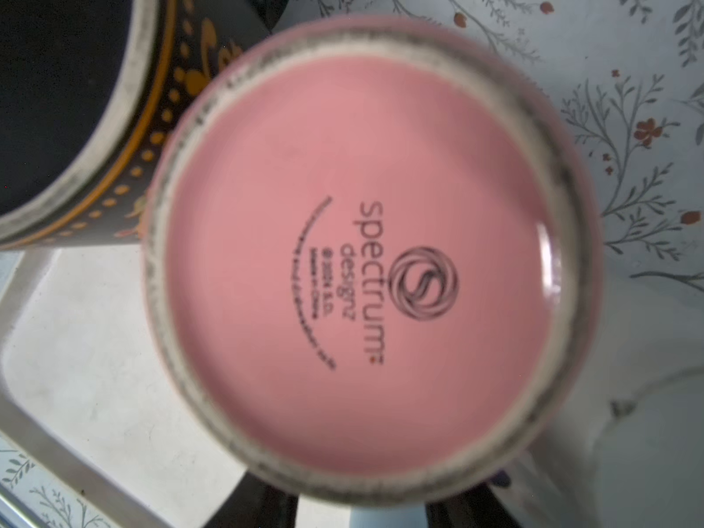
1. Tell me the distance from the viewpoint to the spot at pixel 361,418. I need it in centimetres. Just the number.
5.4
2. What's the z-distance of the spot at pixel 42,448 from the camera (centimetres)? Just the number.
19.1
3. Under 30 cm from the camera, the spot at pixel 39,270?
yes
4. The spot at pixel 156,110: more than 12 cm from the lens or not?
no
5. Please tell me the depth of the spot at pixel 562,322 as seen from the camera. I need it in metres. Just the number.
0.047
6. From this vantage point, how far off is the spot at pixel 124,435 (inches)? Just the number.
7.5
